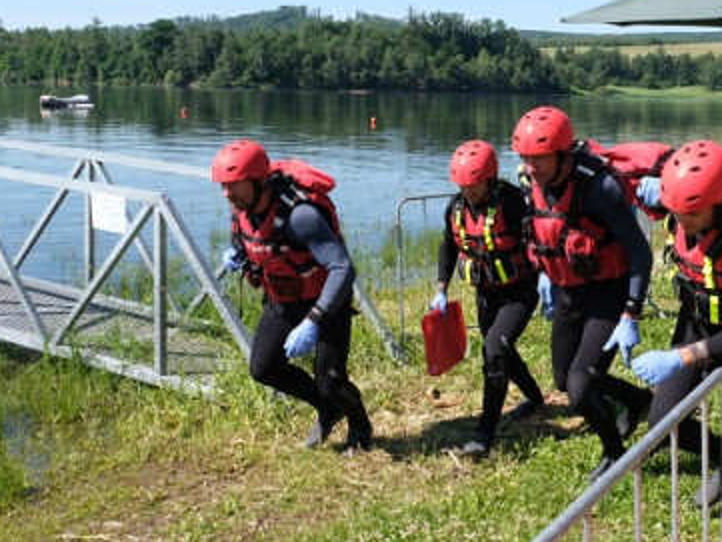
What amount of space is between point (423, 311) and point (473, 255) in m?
4.30

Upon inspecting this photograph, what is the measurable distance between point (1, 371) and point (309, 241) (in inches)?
177

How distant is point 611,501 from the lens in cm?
516

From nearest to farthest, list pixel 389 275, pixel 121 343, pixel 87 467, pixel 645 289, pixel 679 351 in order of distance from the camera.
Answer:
1. pixel 679 351
2. pixel 645 289
3. pixel 87 467
4. pixel 121 343
5. pixel 389 275

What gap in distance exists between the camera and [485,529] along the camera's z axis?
505 cm

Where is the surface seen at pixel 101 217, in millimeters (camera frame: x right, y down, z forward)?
(-1853, -393, 7977)

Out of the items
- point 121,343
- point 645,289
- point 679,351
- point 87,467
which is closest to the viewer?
point 679,351

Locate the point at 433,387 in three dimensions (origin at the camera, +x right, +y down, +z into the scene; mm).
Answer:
(509, 813, 7463)

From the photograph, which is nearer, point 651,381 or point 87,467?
point 651,381

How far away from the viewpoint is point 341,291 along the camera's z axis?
576cm

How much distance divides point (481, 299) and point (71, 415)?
311 cm

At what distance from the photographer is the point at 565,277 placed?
5403mm

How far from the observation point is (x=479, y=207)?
5977 mm

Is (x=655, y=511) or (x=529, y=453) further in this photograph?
(x=529, y=453)

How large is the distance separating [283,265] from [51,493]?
1872 mm

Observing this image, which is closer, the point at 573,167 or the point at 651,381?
the point at 651,381

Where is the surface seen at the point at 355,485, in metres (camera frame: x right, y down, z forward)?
(-0.02, 1.16, 5.85)

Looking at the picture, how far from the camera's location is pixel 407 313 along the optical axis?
1024 centimetres

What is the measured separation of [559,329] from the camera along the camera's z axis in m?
5.57

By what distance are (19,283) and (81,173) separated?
2977mm

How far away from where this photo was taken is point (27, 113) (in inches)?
2539

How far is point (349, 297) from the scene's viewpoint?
594cm

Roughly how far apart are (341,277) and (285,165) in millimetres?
991
